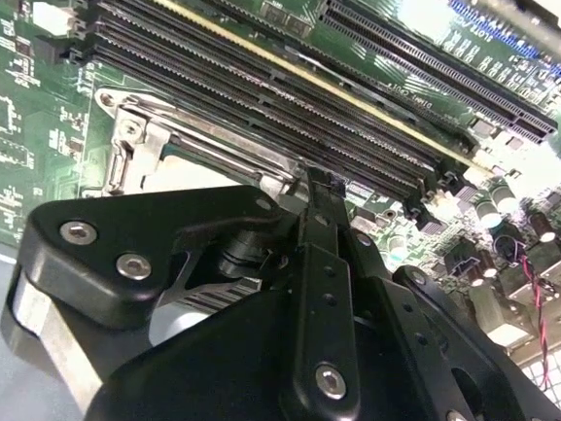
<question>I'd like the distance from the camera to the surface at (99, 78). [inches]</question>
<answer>5.8 inches</answer>
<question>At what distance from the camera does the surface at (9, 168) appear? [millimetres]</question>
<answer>181 millimetres</answer>
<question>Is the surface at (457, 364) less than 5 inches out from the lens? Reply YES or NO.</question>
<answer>YES</answer>
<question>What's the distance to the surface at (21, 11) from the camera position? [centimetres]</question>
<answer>13.3 centimetres</answer>
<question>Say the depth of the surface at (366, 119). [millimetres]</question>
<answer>140 millimetres</answer>
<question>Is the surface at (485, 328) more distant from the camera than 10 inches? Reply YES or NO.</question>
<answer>NO</answer>
